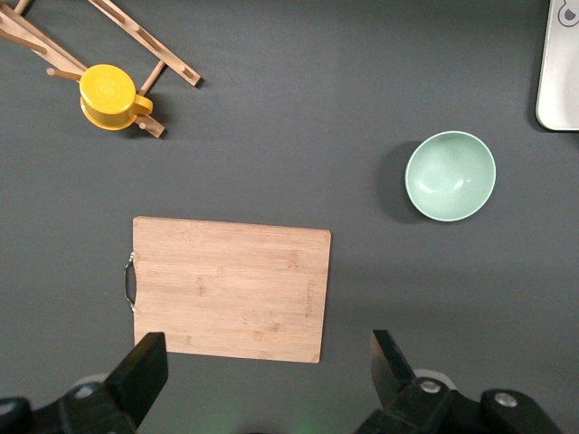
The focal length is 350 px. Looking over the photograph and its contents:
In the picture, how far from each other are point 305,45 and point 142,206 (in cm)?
37.3

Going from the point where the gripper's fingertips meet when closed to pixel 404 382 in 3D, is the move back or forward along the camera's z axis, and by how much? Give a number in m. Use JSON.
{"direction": "back", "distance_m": 0.051}

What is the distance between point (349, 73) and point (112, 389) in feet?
1.79

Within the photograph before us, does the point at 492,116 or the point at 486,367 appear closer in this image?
the point at 492,116

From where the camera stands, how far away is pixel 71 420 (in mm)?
91

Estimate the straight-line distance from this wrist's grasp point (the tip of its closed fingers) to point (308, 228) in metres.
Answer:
0.43

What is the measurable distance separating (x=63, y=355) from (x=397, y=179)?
0.67 m

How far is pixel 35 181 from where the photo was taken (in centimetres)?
58.6

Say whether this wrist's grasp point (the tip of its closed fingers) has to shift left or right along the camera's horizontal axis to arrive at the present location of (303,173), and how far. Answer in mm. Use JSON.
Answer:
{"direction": "right", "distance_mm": 29}

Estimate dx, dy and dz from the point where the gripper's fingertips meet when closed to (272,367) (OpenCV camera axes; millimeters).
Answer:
(-25, 204, 470)

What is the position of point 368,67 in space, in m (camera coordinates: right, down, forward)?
(0.120, -0.242, 0.550)

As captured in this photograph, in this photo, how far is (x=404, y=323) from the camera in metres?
0.62

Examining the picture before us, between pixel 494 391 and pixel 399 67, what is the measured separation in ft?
1.79

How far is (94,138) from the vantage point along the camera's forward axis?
0.57 metres

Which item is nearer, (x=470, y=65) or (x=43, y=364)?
(x=470, y=65)

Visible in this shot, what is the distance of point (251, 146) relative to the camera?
0.57m

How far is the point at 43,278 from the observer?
0.61 m

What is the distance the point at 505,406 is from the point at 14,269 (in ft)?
2.47

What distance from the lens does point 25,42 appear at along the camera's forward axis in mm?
462

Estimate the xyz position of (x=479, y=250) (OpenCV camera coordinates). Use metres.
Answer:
(0.318, 0.050, 0.594)

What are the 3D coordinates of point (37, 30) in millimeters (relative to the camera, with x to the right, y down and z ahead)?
(-384, -287, 525)

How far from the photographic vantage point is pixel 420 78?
1.809ft

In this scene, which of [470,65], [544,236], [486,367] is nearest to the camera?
[470,65]

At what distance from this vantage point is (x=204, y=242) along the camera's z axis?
587mm

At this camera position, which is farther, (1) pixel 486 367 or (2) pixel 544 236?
(1) pixel 486 367

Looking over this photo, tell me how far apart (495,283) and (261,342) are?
1.373 feet

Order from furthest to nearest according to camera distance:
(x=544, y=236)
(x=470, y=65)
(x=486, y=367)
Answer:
(x=486, y=367) → (x=544, y=236) → (x=470, y=65)
